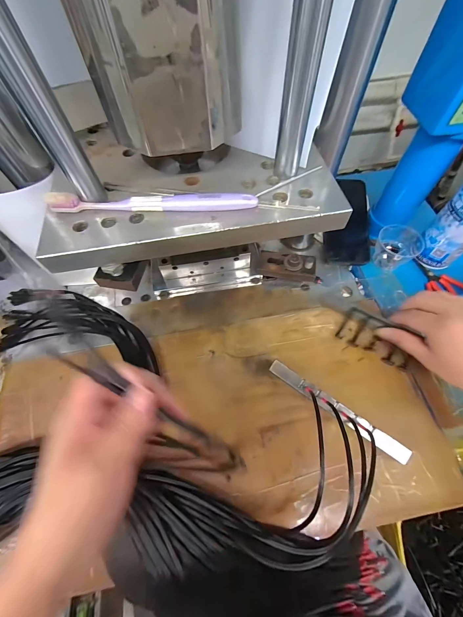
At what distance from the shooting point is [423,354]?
0.308 meters

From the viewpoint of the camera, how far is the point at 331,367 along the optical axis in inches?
13.91

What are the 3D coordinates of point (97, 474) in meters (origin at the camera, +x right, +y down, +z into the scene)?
(-0.095, 0.117, 0.181)

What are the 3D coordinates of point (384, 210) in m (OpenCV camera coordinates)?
(0.249, -0.160, 0.418)

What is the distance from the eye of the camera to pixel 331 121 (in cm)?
27.9

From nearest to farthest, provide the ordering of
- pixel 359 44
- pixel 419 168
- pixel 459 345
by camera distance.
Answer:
pixel 359 44 → pixel 459 345 → pixel 419 168

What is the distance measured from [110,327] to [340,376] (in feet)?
1.111

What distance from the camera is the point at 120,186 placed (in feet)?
0.838

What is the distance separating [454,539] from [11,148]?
98.0 centimetres

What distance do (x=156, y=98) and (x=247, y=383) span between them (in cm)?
30.5

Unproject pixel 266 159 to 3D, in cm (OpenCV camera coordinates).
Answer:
(3.6, -15.6, 26.7)

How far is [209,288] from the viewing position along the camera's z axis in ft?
1.364

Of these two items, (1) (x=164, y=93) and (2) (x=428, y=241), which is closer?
(1) (x=164, y=93)

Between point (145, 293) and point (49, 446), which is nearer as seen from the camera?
point (49, 446)

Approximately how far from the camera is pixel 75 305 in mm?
400

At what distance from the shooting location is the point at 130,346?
36.5 centimetres

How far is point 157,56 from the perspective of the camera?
6.17 inches

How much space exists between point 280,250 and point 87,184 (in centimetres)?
30.9

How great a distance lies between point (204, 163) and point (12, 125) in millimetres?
186

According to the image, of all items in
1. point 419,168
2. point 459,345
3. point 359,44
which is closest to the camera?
point 359,44

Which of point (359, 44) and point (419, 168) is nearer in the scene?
point (359, 44)

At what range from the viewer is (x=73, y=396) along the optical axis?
7.95 inches

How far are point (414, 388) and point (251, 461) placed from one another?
232 millimetres
